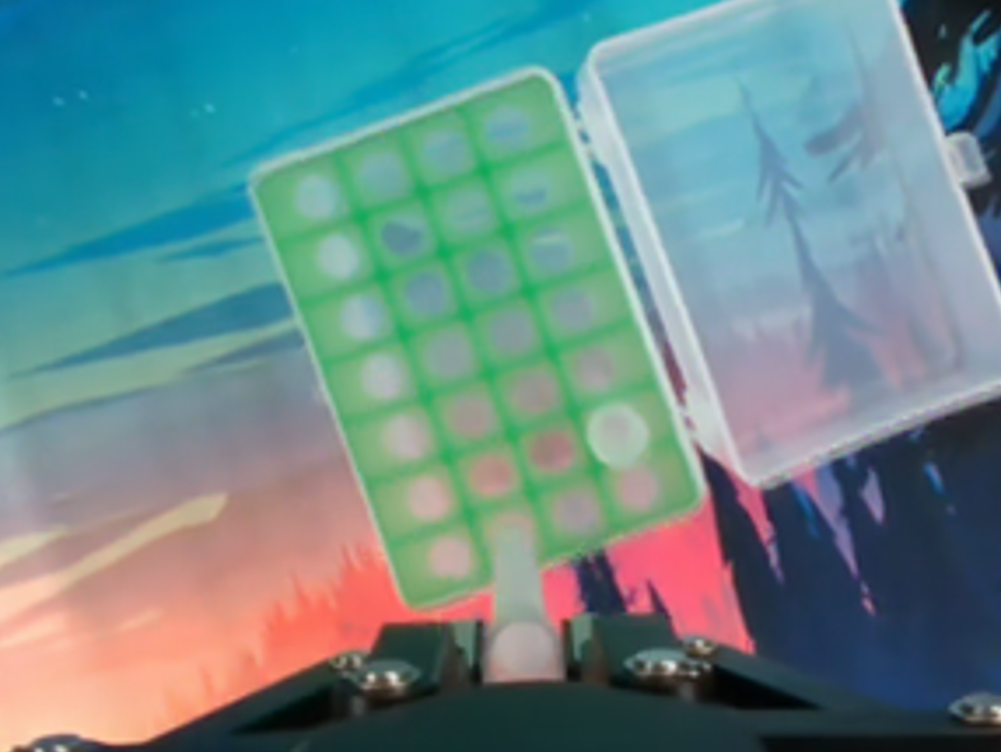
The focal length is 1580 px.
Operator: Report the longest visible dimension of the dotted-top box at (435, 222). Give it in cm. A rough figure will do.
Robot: It's 12 cm long.
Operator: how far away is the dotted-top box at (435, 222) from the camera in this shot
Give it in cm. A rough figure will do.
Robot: 42 cm.
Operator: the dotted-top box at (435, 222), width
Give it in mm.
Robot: 84 mm
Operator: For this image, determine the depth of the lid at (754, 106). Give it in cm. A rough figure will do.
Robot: That's 55 cm.
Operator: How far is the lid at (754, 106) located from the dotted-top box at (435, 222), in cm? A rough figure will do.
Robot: approx 17 cm
